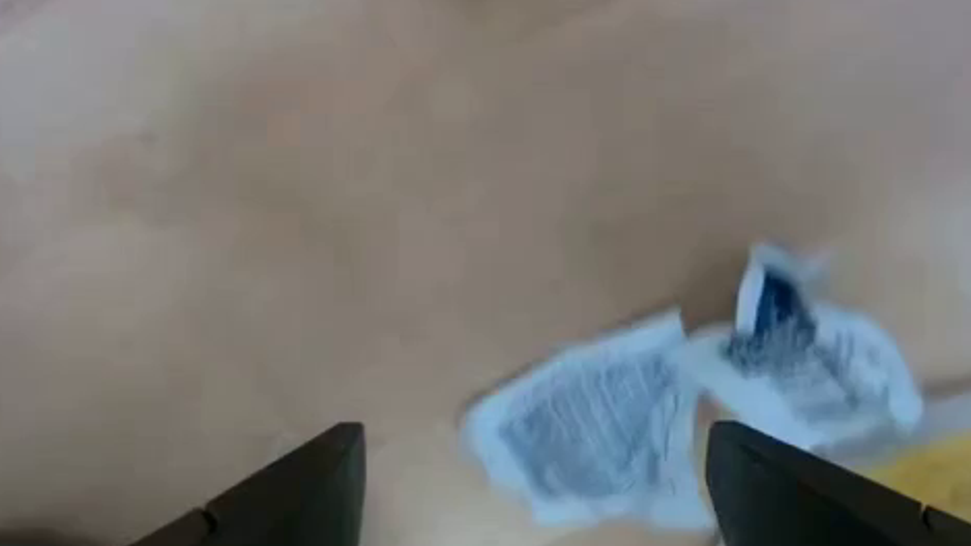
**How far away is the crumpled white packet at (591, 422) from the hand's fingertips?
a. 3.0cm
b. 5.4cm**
a

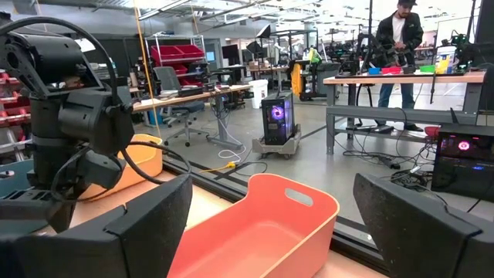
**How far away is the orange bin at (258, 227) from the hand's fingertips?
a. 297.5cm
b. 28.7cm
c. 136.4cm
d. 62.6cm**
b

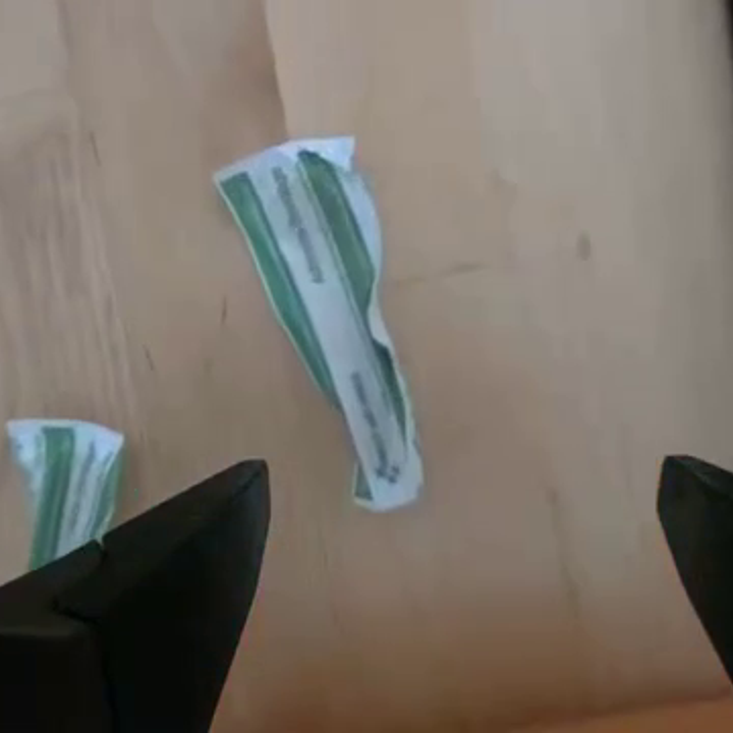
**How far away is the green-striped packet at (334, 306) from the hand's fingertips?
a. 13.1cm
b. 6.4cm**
b

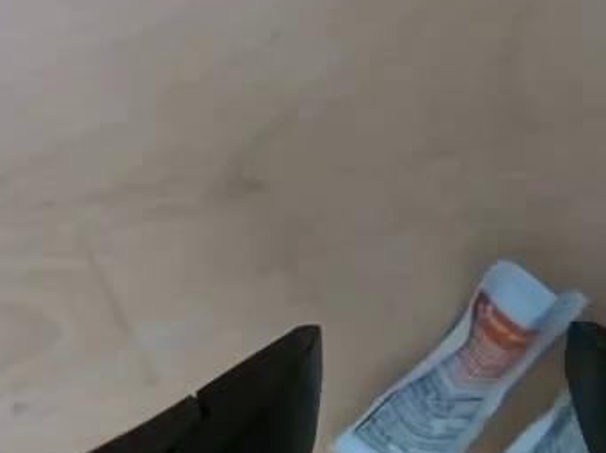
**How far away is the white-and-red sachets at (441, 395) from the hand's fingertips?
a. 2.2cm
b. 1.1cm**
a

